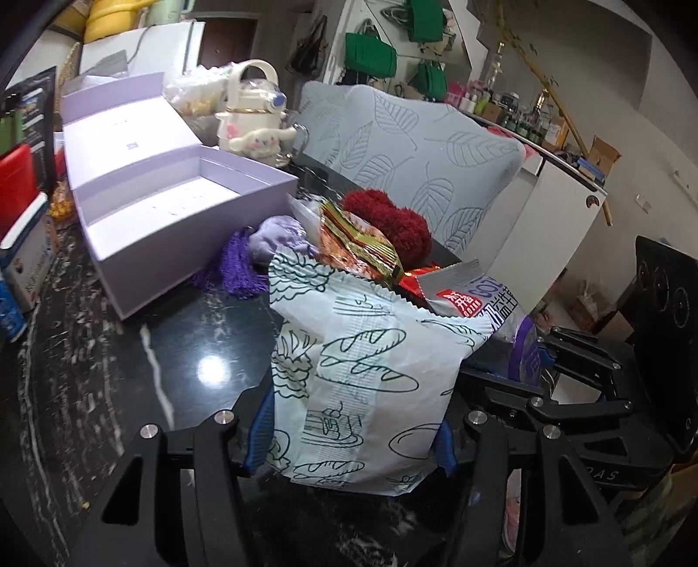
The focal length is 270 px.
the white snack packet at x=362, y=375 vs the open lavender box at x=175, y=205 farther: the open lavender box
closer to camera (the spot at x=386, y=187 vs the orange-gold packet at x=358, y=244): the orange-gold packet at x=358, y=244
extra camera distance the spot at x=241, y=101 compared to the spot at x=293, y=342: 185 millimeters
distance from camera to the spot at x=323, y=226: 190 millimeters
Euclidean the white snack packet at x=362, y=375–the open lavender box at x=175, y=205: 343 millimeters
